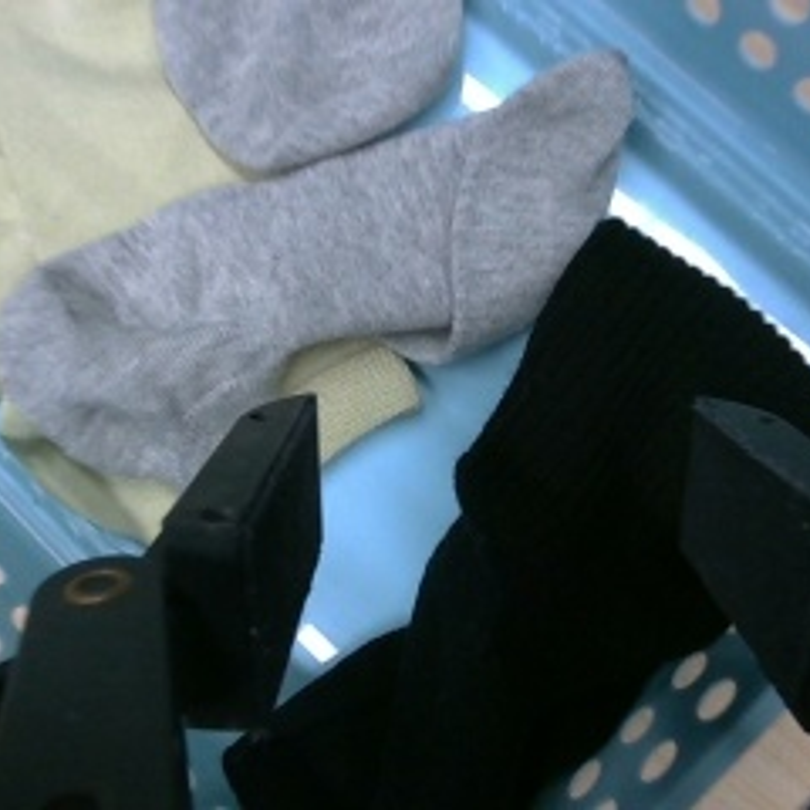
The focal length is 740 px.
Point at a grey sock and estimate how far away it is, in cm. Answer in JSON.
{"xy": [406, 244], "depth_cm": 16.3}
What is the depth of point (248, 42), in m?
0.171
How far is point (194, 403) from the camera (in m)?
0.154
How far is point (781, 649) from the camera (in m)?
0.077
